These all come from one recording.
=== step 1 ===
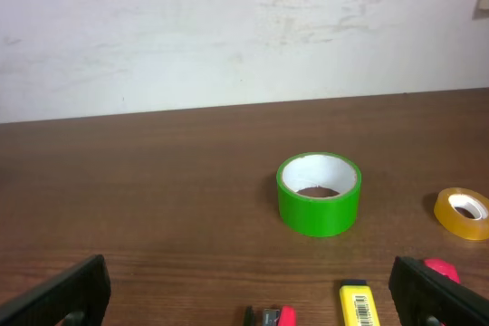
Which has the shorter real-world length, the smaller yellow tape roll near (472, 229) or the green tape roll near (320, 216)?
the smaller yellow tape roll
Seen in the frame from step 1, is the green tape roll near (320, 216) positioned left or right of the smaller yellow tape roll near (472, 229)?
left
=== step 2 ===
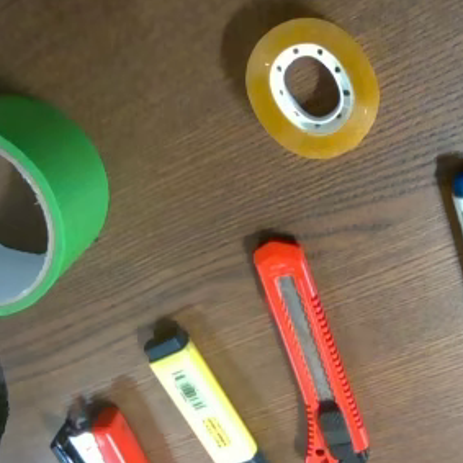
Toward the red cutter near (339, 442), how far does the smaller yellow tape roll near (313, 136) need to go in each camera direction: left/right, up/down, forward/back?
0.019 m to the right, 0.157 m down and 0.056 m forward
